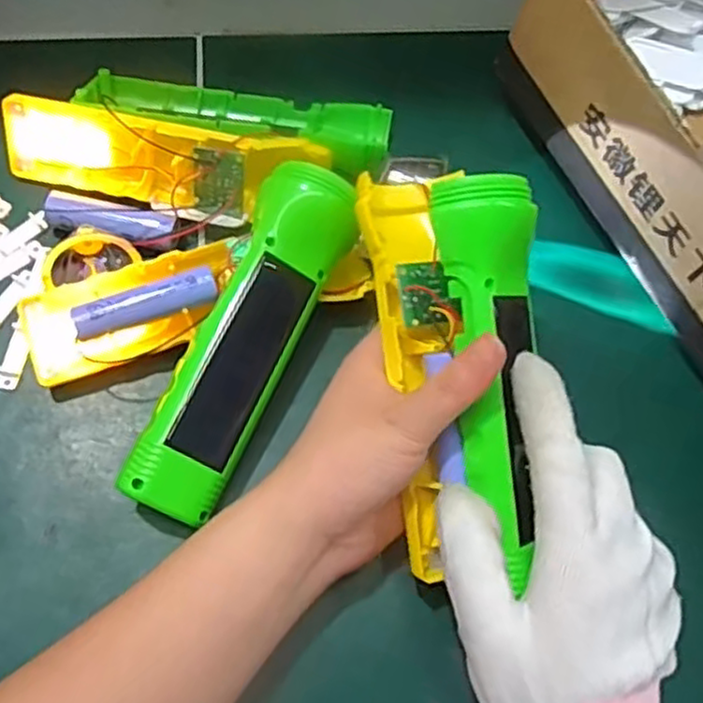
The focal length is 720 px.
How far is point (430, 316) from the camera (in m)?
0.263
